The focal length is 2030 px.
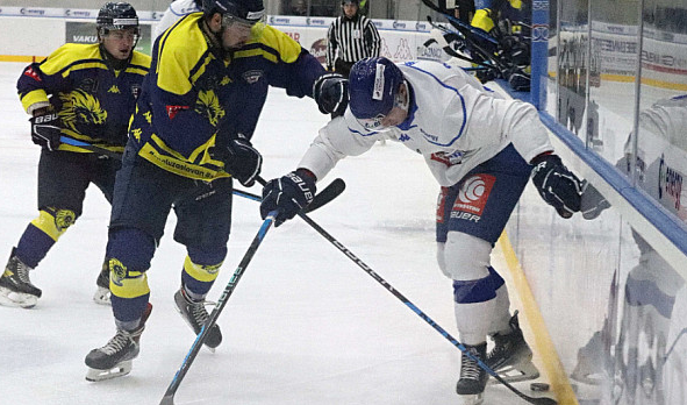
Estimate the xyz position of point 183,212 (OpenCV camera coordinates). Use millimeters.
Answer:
(-481, 30, 6099)

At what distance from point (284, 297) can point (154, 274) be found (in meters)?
0.99

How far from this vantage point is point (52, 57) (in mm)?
7280

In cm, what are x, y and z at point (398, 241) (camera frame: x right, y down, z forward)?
(26, 19, 967)

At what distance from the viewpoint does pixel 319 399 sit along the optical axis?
5.57 m

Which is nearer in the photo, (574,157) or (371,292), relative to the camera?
(574,157)

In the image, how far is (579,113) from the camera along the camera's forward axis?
5.71 meters

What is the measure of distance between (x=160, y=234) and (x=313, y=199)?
1.83 ft

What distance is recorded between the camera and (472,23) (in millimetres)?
12618

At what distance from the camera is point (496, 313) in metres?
5.62

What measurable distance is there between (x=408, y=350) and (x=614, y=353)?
7.15 feet

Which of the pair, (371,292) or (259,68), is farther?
(371,292)

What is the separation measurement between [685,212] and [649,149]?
57 cm

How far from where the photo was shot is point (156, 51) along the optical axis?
557 cm

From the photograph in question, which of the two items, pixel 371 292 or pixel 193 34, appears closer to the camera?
pixel 193 34

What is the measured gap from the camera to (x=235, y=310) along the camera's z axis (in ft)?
24.2

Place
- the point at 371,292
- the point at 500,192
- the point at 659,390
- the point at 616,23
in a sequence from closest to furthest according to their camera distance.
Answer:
the point at 659,390 < the point at 616,23 < the point at 500,192 < the point at 371,292

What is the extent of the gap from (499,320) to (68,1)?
87.1 feet

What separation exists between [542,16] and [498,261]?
174cm

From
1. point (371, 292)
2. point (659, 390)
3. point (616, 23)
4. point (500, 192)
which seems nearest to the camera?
point (659, 390)

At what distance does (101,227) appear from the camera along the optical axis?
33.1 ft

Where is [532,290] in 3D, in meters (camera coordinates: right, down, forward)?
(0.68, 0.32, 7.33)

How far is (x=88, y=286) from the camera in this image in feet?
26.2
